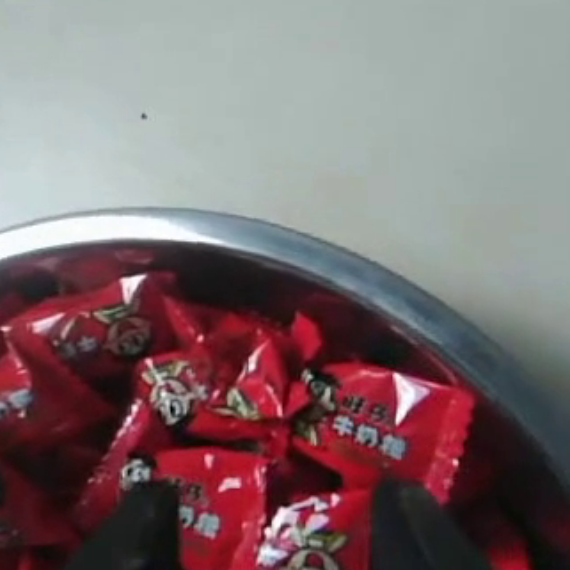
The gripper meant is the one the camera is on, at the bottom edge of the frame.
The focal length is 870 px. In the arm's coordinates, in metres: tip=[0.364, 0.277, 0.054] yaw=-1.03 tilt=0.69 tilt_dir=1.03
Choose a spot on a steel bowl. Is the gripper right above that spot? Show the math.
Steel bowl: at (260, 267)
Spot straight below the gripper: (353, 537)
Error right in the picture ≈ -0.017 m
Error up in the picture ≈ 0.051 m
Picture right, in the arm's axes = (cos(yaw), sin(yaw)) = (cos(-1.03), sin(-1.03)) = (0.515, -0.857)
Picture up, in the arm's axes = (-sin(yaw), cos(yaw)) = (0.857, 0.515)
Move = error right * picture right + error up * picture up = -0.017 * (0.515, -0.857) + 0.051 * (0.857, 0.515) = (0.035, 0.041) m
New position = tip + move = (0.364, 0.277) + (0.035, 0.041) = (0.399, 0.318) m
Distance to move = sqrt(0.035^2 + 0.041^2) = 0.054 m
Lined up (within 0.02 m)? 0.054 >= 0.02, so no
